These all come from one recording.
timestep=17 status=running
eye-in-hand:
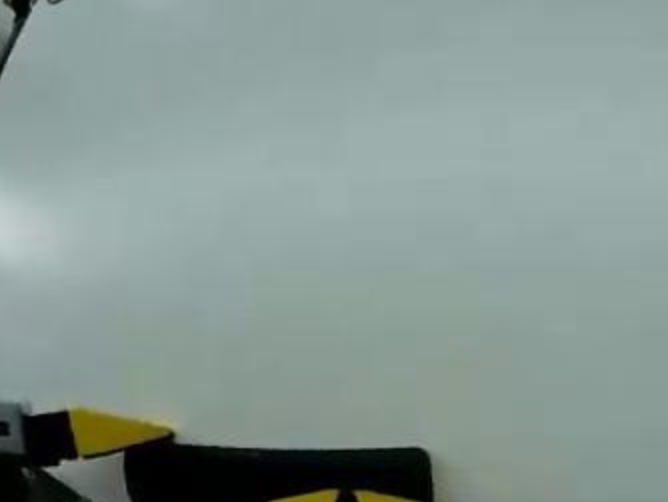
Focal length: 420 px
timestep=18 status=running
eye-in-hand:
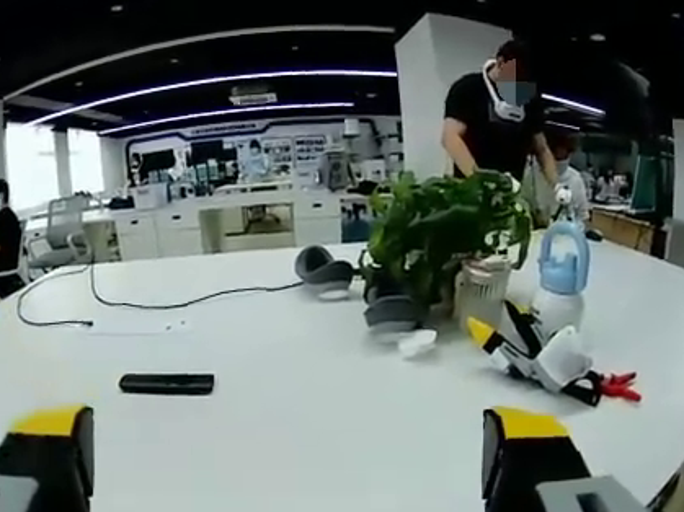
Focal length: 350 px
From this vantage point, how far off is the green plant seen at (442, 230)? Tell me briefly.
Looks like 60.5 centimetres.
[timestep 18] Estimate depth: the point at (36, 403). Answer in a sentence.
It's about 33.2 centimetres away.
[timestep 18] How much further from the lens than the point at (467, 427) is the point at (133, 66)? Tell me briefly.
Just about 266.7 centimetres.
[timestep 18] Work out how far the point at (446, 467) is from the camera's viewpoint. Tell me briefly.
Close to 31.9 centimetres.
